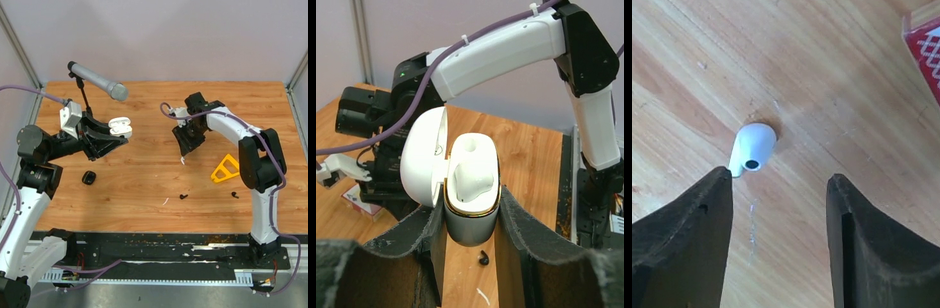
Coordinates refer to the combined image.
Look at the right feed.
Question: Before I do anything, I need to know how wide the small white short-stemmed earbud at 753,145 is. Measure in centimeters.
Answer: 1.5 cm

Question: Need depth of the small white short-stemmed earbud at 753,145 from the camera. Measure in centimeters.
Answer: 16.6 cm

